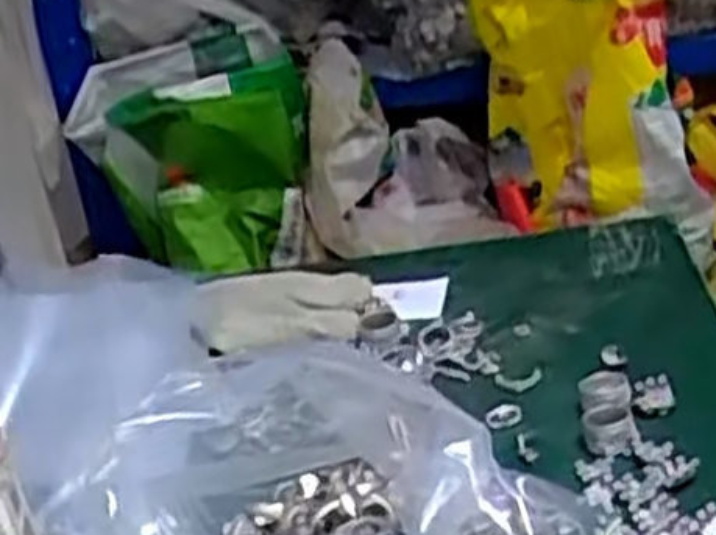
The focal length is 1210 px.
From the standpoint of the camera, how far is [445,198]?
185.7 cm

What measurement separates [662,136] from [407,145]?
43.2 cm

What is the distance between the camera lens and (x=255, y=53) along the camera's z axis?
6.193 ft

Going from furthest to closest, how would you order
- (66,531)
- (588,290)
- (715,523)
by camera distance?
(588,290)
(66,531)
(715,523)

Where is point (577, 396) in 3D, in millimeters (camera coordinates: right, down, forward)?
(128, 75, 696)

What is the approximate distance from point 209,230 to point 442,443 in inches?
51.30

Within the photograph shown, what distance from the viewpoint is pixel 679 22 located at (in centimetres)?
179.6

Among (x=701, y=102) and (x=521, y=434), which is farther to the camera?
(x=701, y=102)

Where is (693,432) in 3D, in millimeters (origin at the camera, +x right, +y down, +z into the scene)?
(180, 89, 640)

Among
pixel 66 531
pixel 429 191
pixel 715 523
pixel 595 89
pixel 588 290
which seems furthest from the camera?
pixel 429 191

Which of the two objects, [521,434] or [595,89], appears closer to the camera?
[521,434]

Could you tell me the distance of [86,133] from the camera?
183.1 cm

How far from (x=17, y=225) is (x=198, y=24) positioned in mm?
903

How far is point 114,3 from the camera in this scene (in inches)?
75.29

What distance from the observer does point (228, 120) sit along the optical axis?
5.504ft

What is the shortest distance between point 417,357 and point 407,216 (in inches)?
40.18

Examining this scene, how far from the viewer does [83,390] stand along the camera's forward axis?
0.720 m

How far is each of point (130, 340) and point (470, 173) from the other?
1217 mm

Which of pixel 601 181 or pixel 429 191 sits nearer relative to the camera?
pixel 601 181

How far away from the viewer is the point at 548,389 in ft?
2.334

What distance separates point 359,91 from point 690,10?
51.0cm

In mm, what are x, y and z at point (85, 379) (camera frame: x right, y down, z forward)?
(-163, 67, 725)

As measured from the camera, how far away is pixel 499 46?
1.633 metres
